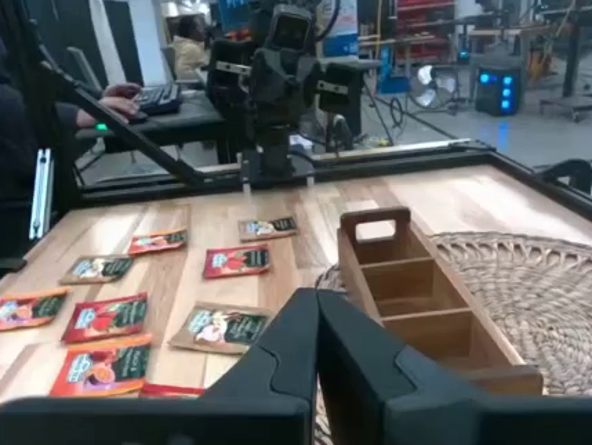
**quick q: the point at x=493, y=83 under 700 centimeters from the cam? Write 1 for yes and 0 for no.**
1

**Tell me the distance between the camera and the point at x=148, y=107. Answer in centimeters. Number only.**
114.3

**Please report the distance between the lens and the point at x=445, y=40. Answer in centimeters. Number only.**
429.7

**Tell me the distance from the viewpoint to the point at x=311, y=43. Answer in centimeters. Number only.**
58.7

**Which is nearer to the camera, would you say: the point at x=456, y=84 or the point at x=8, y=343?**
point at x=8, y=343

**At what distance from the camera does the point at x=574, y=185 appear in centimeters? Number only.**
64.7

